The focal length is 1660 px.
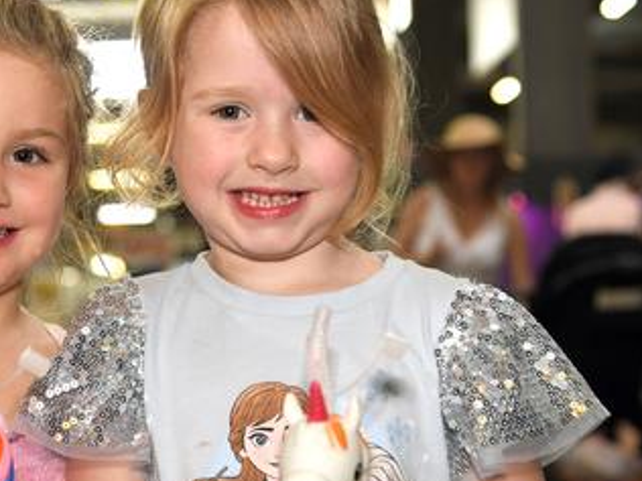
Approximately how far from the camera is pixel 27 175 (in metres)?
1.73

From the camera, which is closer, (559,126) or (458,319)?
(458,319)

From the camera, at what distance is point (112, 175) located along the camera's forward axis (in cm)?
169

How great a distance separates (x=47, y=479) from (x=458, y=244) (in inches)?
156

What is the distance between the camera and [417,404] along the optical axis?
155 cm

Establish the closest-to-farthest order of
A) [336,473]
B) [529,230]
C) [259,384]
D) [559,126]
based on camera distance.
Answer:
[336,473] < [259,384] < [529,230] < [559,126]

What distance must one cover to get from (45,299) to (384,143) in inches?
26.2

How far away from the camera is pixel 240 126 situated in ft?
5.06

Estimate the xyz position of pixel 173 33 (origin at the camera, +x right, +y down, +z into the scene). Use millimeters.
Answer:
(-141, -198, 1589)

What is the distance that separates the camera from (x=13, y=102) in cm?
171

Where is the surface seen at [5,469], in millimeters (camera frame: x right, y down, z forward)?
(-269, 196, 1405)

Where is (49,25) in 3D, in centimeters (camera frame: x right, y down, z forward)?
(-29, -23, 180)

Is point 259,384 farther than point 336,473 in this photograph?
Yes

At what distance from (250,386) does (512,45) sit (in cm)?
884

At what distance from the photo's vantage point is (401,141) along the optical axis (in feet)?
5.41

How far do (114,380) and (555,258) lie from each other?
13.0 ft

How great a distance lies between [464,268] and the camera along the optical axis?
5499mm

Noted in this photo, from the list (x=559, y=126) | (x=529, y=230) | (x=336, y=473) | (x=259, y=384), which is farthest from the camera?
(x=559, y=126)

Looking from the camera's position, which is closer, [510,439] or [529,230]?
[510,439]

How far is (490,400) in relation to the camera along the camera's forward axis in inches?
60.5

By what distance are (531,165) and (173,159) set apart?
7.65 metres

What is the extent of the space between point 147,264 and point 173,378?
6351mm

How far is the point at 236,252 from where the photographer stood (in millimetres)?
1602
